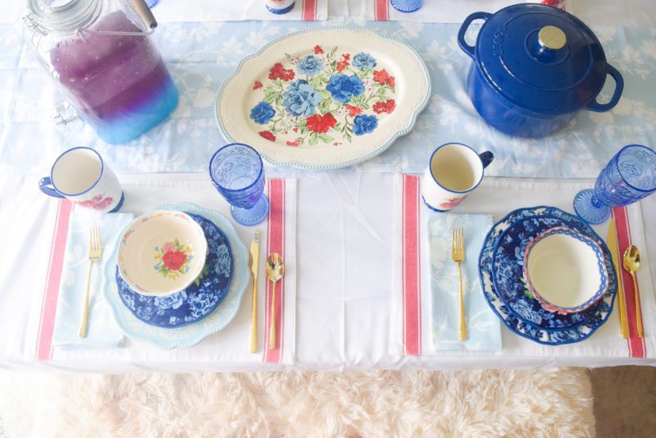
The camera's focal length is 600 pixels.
Would a 65 cm slot accommodate the white placemat with red stripe near (237, 326) widthwise? Answer: Yes
What's the navy blue patterned plate near (512, 317)'s width? Answer: 25.6 cm
What's the minimum gripper opening that fits around the ombre purple blue drink near (116, 79)? Answer: 18.6 cm
Looking at this picture, how long is the light blue cloth napkin near (79, 282)? Answer: 25.2 cm
How far is the navy blue patterned plate near (512, 317) from where the picture was taken? Answer: 106.7 cm
